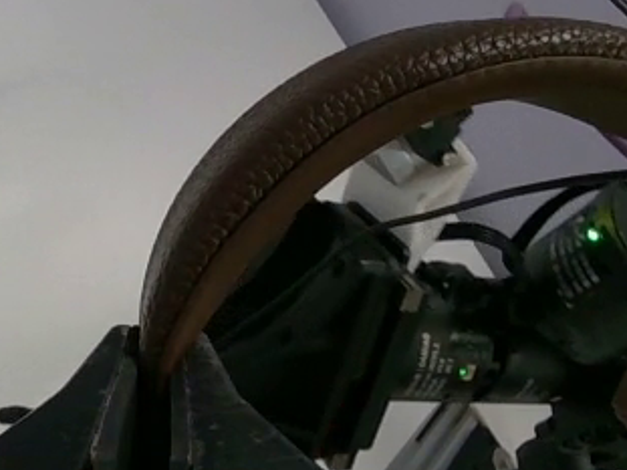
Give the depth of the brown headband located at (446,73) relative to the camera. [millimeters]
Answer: 121mm
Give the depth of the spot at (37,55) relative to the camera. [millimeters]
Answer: 540mm
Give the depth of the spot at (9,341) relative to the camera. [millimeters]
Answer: 433mm
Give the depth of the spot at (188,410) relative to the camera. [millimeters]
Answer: 98mm
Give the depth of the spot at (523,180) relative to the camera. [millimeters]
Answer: 826mm
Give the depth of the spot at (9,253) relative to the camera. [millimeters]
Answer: 457mm
